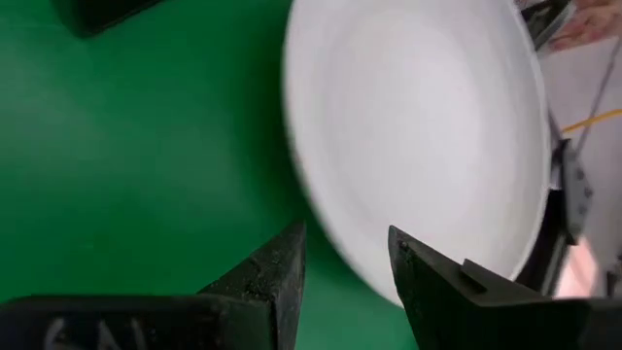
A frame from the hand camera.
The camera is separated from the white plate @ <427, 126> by 0.194 metres.
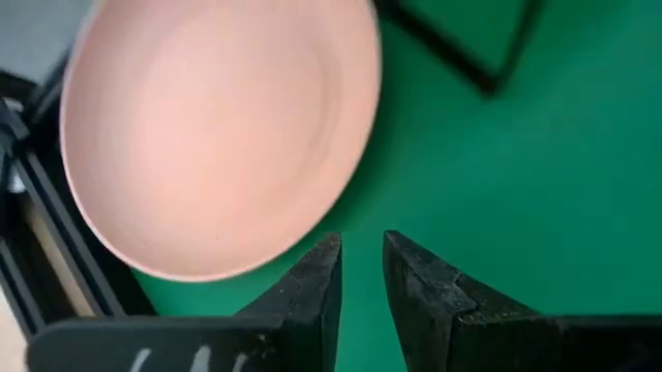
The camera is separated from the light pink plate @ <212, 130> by 0.208 metres.
